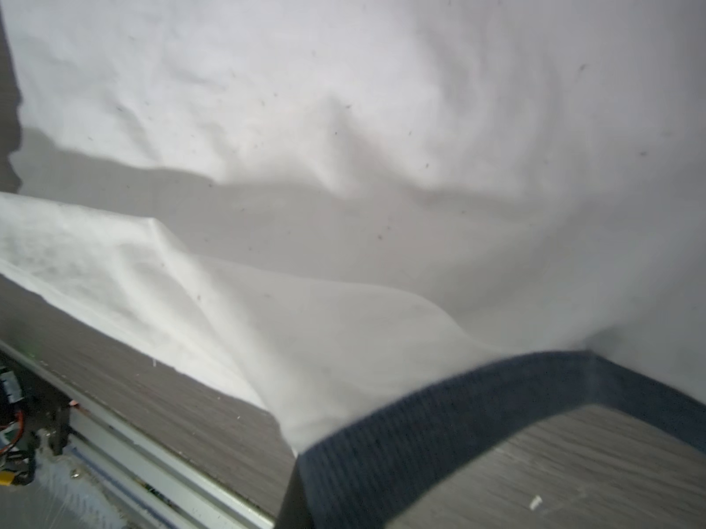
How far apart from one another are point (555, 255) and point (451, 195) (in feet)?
0.179

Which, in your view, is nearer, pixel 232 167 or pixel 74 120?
pixel 232 167

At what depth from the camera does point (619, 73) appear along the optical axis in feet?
0.450

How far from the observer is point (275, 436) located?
0.703 feet

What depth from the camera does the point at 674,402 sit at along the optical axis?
0.139 metres

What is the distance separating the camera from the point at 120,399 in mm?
273

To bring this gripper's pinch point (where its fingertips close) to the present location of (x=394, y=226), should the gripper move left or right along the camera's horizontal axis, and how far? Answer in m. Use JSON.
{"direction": "right", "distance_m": 0.031}

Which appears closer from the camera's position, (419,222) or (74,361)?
(419,222)

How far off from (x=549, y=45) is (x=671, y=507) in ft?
0.665

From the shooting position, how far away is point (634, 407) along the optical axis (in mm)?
143

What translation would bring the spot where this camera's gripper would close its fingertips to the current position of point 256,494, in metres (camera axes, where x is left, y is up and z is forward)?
(0.067, -0.117, 0.131)

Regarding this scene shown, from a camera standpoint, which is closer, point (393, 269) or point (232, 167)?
point (393, 269)

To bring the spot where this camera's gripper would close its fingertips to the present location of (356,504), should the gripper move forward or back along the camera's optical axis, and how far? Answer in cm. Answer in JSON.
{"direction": "back", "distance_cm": 2.9}

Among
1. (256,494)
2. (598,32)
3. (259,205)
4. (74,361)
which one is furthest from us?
(74,361)

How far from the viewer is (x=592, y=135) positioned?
0.464ft

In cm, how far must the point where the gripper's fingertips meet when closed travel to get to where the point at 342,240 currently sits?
10.7

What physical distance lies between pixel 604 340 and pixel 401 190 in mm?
116

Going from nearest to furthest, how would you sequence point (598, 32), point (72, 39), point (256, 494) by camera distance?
point (598, 32), point (256, 494), point (72, 39)

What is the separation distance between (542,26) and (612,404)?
16.5 cm

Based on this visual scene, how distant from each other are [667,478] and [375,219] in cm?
17.3

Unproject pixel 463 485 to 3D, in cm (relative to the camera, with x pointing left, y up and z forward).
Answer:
(-6.2, -11.7, 17.3)

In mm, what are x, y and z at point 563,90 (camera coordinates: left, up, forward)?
(-95, 74, 143)

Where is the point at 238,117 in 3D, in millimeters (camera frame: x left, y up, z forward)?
(79, 94, 198)

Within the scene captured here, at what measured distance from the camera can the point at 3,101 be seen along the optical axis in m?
0.304

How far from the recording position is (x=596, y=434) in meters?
0.151

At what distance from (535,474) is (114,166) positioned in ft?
1.193

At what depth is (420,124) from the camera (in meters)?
0.161
